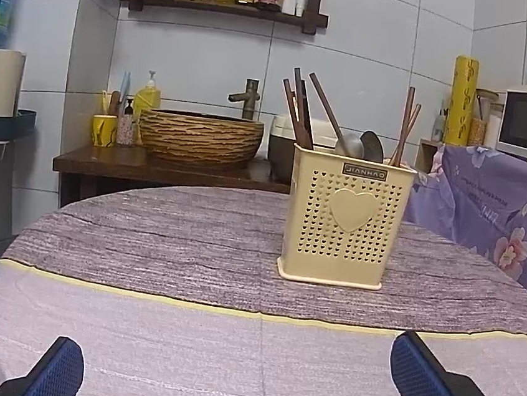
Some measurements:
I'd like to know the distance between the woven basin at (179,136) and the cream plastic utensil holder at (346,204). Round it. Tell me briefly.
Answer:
Around 68 centimeters.
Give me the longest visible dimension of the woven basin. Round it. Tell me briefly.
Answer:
About 34 centimeters, I think.
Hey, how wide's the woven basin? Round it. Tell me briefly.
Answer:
I'd say 14 centimeters.
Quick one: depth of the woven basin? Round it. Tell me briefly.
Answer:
The woven basin sits about 100 centimeters away.
